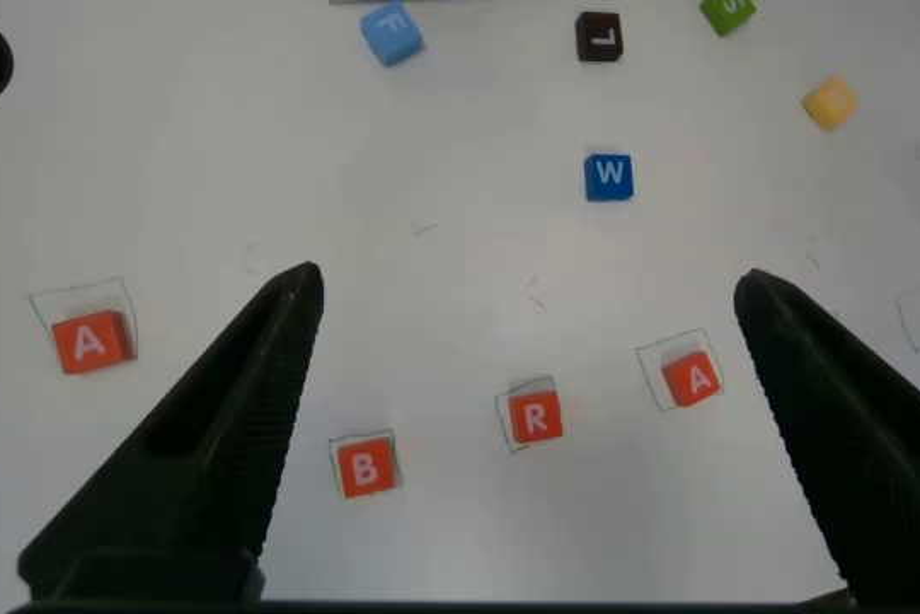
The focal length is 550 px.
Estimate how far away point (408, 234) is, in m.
0.36
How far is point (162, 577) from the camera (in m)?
0.06
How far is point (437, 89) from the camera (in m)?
0.38
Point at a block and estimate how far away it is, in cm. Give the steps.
Pixel: (92, 335)
Endpoints: (85, 315), (99, 368)
Apparent span = sqrt((99 - 85)**2 + (368 - 315)**2) = 55 px
Actual span ~ 3.0 cm
Distance = focal length * actual span / apparent span = 550 * 3.0 / 55 = 30.0 cm
